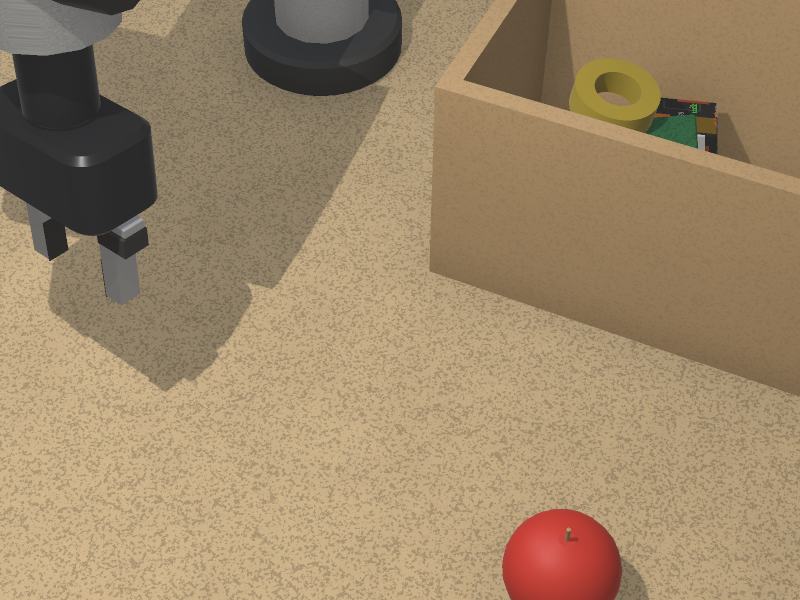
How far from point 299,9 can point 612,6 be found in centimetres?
25.3

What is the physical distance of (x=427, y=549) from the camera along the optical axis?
819 mm

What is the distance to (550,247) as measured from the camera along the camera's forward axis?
0.90m

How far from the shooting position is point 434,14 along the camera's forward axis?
117.6 centimetres

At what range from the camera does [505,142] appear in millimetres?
853

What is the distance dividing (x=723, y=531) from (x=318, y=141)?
444 millimetres

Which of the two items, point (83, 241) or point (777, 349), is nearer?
point (777, 349)

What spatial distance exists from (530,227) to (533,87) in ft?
0.57

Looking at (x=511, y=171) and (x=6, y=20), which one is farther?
(x=511, y=171)

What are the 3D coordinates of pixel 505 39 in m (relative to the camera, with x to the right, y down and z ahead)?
(0.071, -0.176, 0.911)

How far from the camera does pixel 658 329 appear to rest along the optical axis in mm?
912

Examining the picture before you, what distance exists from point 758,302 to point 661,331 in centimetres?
7.9

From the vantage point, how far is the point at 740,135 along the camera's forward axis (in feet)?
3.30

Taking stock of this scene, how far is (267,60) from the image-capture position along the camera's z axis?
108.9 centimetres

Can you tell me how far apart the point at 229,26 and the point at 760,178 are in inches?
21.36

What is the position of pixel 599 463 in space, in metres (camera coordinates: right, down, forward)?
(0.127, 0.104, 0.862)

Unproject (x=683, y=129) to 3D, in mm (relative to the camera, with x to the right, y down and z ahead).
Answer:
(190, -114, 902)

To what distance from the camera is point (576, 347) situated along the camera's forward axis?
0.93 metres

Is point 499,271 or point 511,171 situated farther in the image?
point 499,271

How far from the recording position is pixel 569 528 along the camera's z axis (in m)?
0.74

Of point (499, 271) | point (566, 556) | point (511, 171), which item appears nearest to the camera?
point (566, 556)

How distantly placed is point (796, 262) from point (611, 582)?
0.23 m

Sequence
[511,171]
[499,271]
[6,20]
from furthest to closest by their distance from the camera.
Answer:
[499,271], [511,171], [6,20]
